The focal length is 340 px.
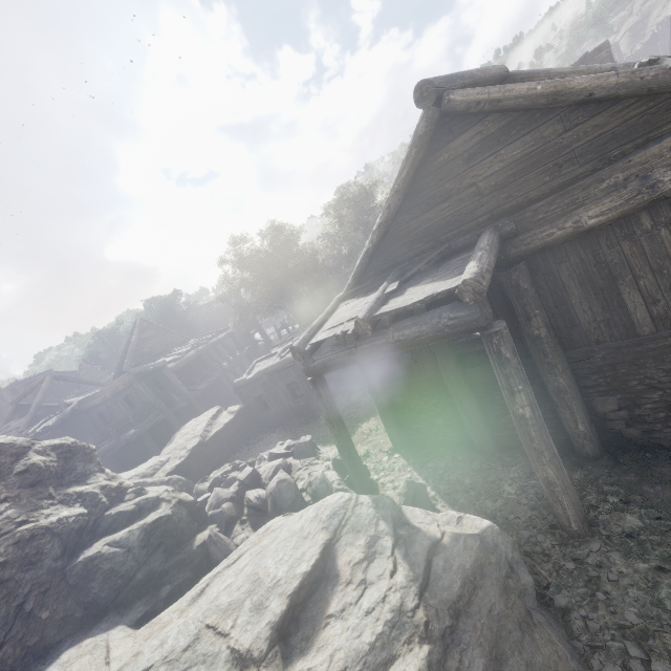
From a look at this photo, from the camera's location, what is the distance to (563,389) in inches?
263

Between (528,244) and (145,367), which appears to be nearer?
(528,244)

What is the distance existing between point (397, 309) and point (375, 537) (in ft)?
12.9

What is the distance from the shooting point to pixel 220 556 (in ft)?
26.5

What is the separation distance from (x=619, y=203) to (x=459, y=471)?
6331 millimetres

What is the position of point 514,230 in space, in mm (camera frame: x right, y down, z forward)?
(3390, -1998, 6363)

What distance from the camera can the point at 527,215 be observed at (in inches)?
245

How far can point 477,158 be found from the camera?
624cm

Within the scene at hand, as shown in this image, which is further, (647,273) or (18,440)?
(18,440)

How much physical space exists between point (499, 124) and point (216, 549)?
1079 cm

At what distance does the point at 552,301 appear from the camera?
6523 mm

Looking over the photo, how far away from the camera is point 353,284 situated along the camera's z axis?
9.18 metres

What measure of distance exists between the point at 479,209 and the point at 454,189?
2.10 feet

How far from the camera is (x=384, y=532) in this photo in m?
5.66

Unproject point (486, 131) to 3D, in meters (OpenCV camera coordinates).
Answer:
(2.68, -3.61, 5.95)

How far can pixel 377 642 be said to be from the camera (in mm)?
4355

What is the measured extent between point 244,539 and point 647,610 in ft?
25.5

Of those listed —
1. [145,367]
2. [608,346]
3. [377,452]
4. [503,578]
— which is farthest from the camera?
[145,367]

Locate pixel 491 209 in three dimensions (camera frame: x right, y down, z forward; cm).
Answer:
(305, -247, 656)

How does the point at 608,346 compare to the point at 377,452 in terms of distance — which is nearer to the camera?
the point at 608,346

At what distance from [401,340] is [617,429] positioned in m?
4.71

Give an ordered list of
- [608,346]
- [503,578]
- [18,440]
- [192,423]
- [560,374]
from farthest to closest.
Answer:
1. [192,423]
2. [18,440]
3. [560,374]
4. [608,346]
5. [503,578]

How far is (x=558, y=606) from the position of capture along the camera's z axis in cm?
486
